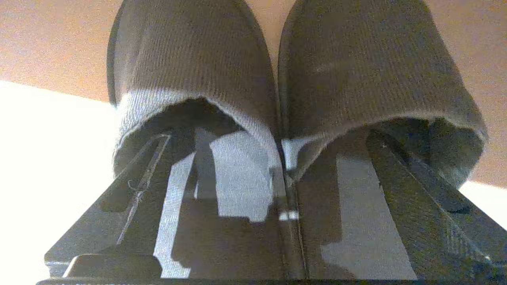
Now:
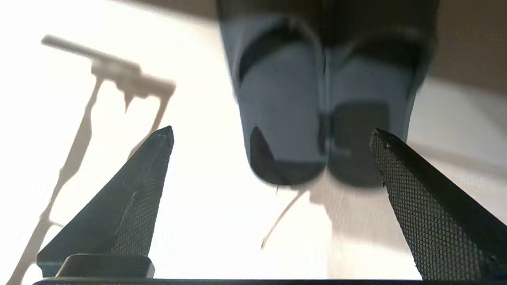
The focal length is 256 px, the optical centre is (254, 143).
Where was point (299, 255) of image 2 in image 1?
out of view
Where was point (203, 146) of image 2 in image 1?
out of view
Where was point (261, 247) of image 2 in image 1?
out of view
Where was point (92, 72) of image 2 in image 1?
out of view
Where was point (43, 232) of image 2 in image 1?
out of view
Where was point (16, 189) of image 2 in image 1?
out of view
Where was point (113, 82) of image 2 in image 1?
out of view
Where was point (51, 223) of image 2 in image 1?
out of view
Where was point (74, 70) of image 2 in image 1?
out of view
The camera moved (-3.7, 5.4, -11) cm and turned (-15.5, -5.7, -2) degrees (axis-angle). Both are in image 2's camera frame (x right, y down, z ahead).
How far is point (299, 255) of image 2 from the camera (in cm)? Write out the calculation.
Match in image 1: out of view, so can't triangulate
Depth ≈ 32.6 cm
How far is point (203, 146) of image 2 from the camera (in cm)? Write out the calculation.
Match in image 1: out of view, so can't triangulate
Depth ≈ 33.8 cm
